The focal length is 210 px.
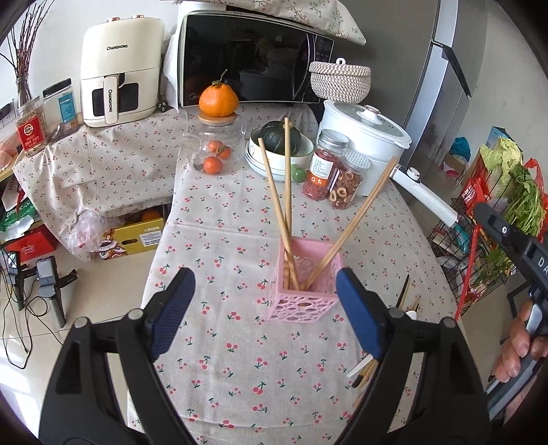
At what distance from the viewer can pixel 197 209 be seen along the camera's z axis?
0.377 m

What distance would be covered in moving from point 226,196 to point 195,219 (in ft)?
0.279

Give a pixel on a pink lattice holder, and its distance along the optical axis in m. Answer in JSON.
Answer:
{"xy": [305, 284], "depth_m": 0.245}

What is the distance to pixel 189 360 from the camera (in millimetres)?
203

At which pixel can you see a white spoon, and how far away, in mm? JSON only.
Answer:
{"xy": [360, 366], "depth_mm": 213}

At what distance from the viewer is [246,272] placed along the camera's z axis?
30.8 cm

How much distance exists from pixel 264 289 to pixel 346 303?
0.215 metres

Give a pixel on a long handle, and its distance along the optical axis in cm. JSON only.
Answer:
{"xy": [428, 197], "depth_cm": 37.7}

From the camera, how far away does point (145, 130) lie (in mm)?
458

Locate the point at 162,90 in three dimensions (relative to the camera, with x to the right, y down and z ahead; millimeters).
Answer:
(-284, -348, 459)

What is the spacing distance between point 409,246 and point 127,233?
761 millimetres

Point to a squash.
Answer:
(281,144)

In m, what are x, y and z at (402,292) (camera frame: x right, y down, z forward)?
(0.255, 0.142, 0.309)

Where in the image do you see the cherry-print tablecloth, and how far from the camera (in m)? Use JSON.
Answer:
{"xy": [240, 359], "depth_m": 0.216}

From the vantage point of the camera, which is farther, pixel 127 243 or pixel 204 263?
pixel 127 243

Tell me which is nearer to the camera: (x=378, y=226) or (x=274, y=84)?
(x=378, y=226)

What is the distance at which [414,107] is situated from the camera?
0.481 metres

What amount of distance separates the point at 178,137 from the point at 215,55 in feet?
0.811

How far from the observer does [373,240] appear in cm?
39.3

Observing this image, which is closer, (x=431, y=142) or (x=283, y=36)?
(x=283, y=36)

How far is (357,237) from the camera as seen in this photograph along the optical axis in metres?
0.393

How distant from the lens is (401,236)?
1.353 feet
